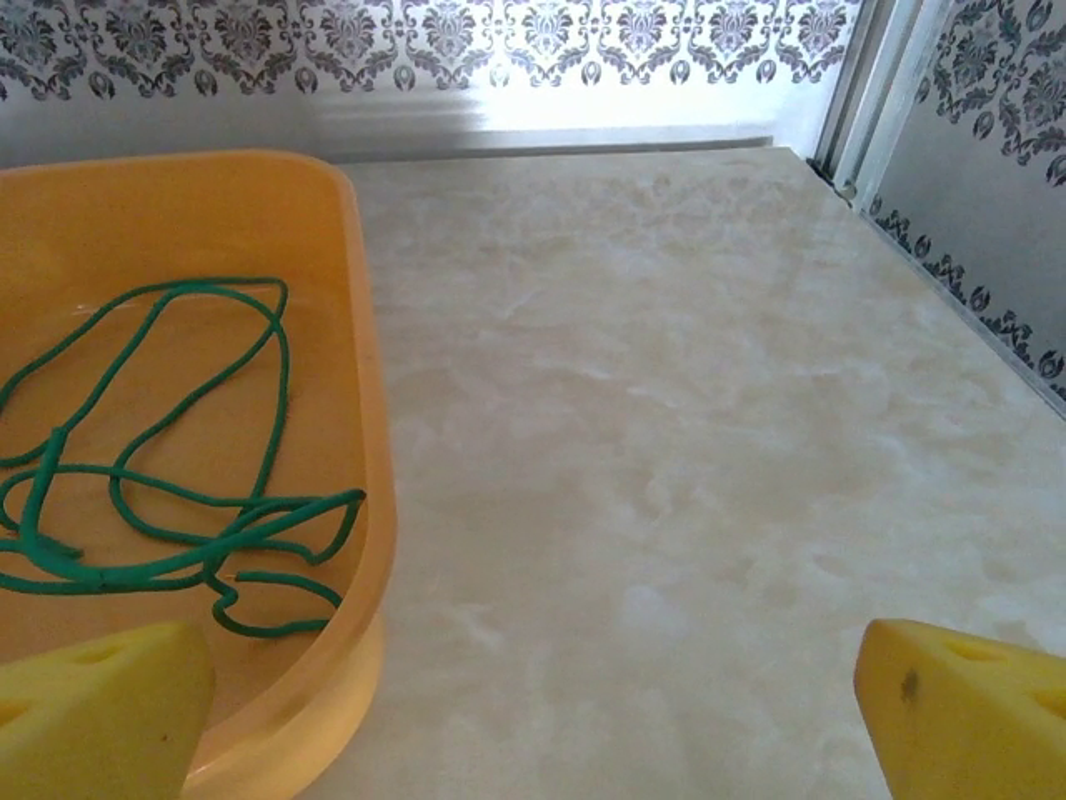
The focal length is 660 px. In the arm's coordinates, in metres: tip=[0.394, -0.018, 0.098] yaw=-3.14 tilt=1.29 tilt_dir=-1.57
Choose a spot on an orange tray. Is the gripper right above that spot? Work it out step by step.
Orange tray: pixel (97, 229)
Spot straight below the gripper: below the picture
Gap right in the picture ≈ -0.178 m
Gap up in the picture ≈ 0.201 m
Picture right, in the arm's axes = (cos(yaw), sin(yaw)) = (cos(-3.14), sin(-3.14)) = (-1.000, -0.002)
Picture up, in the arm's axes = (-sin(yaw), cos(yaw)) = (0.002, -1.000)
Move = gap right * picture right + gap up * picture up = -0.178 * (-1.000, -0.002) + 0.201 * (0.002, -1.000) = (0.178, -0.201) m
Goal = tip + move = (0.394, -0.018) + (0.178, -0.201) = (0.572, -0.219) m
Distance to move = sqrt(0.178^2 + (-0.201)^2) = 0.268 m
Lined up (within 0.02 m)? 0.268 >= 0.02, so no
